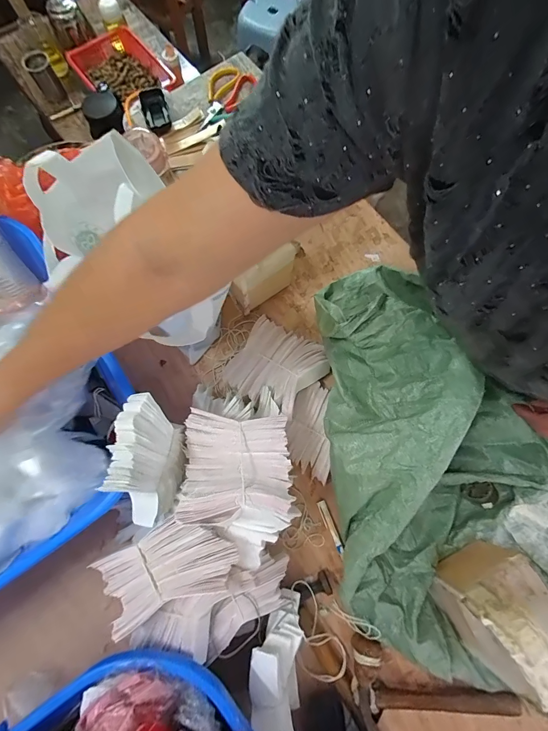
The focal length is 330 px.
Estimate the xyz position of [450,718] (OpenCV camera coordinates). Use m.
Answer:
(0.256, 0.514, 0.475)

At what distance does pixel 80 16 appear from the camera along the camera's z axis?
1070 mm

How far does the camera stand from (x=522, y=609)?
379mm

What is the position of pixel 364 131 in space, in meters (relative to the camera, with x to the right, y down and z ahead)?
(0.048, -0.125, 0.177)

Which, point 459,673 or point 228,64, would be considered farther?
point 228,64

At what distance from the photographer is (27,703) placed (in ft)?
1.652

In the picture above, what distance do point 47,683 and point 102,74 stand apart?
155.5 centimetres

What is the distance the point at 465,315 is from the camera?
267 millimetres

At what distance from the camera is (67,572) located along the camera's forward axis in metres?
0.544

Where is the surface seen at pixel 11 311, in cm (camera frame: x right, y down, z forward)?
(-44.3, -9.0, 56.2)

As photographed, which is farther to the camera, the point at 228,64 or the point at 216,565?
the point at 228,64

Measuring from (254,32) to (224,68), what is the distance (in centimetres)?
120.5

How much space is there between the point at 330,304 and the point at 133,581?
497mm

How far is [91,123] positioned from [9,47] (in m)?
0.644

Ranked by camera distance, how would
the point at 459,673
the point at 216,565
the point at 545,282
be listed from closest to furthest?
the point at 545,282
the point at 216,565
the point at 459,673

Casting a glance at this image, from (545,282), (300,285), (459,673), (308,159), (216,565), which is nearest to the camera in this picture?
(308,159)

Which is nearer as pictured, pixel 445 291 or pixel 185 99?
pixel 445 291

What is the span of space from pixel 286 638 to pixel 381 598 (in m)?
0.147

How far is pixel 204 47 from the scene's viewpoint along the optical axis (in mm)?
1788

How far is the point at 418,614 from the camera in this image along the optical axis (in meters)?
0.464

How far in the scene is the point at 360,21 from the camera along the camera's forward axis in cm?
15.1

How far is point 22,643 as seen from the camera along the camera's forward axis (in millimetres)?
525
